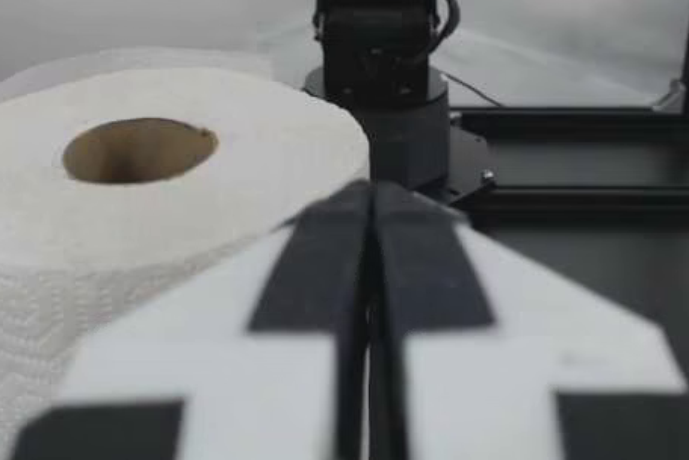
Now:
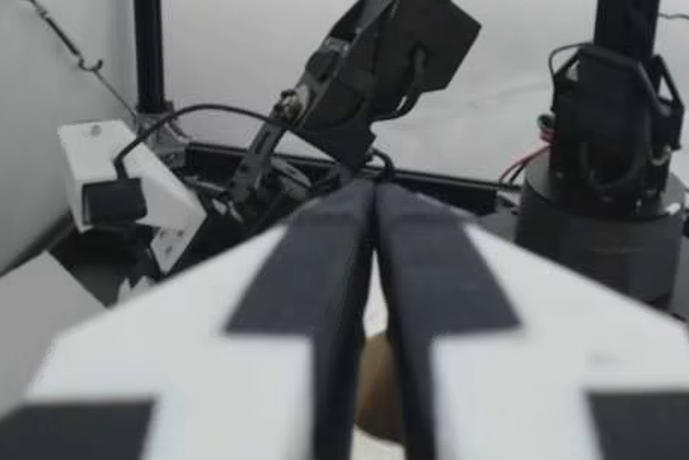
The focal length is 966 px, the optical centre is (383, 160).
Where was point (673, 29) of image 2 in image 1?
out of view
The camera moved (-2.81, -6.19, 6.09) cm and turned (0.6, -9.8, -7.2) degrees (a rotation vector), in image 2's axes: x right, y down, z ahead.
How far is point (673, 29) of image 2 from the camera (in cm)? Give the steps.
Same point in image 1: out of view, so can't triangulate
Estimated depth ≈ 83.2 cm
